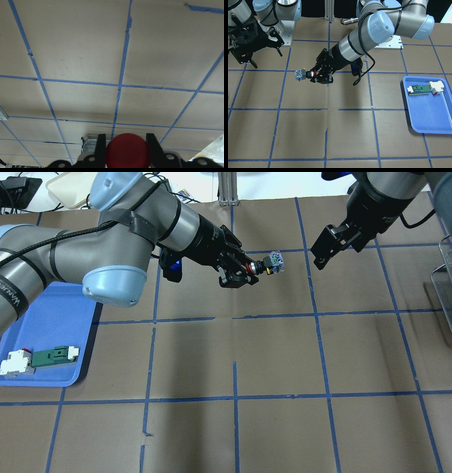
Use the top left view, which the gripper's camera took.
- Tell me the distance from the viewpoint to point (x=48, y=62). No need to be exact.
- ~43 centimeters.
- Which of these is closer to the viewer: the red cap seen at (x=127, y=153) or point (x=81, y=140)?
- The red cap seen at (x=127, y=153).
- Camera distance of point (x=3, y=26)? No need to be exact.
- ~36 centimeters.
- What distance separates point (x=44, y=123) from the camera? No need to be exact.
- ~68 centimeters.
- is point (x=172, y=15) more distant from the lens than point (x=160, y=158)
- Yes.
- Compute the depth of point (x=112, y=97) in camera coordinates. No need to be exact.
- ~54 centimeters.
